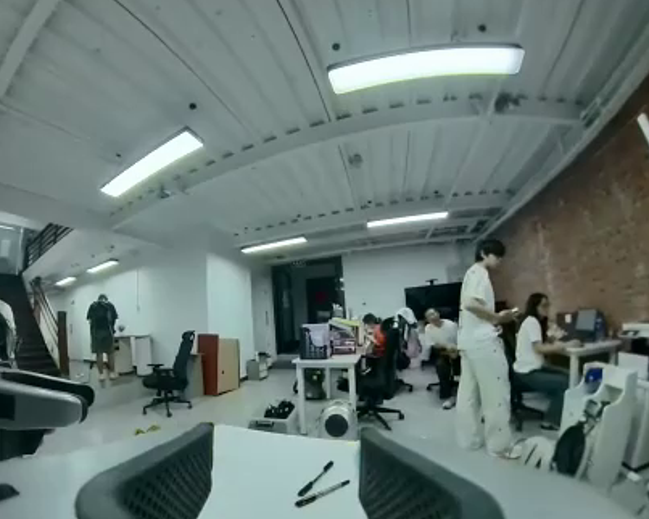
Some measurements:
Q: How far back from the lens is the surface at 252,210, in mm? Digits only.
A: 3749
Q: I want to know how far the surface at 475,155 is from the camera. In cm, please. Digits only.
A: 277.8
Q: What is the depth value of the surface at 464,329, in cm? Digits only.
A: 166.2
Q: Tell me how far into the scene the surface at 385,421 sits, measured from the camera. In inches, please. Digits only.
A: 85.8
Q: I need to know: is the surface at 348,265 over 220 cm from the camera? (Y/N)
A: Y
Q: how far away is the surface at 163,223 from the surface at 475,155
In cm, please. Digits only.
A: 453.8
